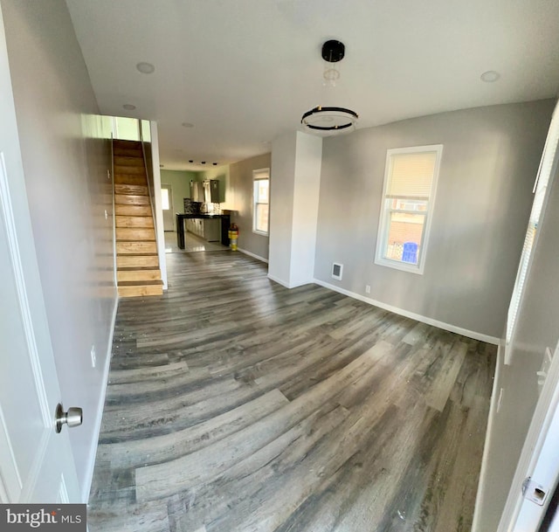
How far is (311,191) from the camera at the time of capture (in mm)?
4660

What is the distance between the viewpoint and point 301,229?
470 cm

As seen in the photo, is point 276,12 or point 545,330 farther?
point 276,12

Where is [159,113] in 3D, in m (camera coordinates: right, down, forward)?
(-1.66, -2.11, 3.58)

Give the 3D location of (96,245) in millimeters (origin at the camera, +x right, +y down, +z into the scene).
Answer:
(-1664, -183, 2357)

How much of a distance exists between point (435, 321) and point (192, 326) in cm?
319

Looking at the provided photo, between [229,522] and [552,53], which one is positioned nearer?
[229,522]

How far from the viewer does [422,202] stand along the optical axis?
11.4 feet

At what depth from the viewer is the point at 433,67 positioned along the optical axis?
2.17 meters

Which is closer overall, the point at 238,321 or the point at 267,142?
the point at 238,321

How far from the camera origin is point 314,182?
4664 mm

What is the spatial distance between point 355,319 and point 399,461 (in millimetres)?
2049

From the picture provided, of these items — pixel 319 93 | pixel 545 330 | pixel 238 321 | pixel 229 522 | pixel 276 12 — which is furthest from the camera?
pixel 238 321

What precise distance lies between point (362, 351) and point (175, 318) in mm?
2365

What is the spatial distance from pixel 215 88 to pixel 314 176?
90.7 inches

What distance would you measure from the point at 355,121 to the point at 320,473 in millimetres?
2731

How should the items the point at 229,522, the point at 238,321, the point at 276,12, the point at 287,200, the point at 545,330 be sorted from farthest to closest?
the point at 287,200, the point at 238,321, the point at 276,12, the point at 229,522, the point at 545,330

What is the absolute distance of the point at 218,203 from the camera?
9336mm

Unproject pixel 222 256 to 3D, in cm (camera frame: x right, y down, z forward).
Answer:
(-155, -26, 702)

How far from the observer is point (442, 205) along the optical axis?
3.27m

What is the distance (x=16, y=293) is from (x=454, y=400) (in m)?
2.84

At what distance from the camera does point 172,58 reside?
2225 millimetres

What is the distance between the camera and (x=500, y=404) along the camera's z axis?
1.61 m
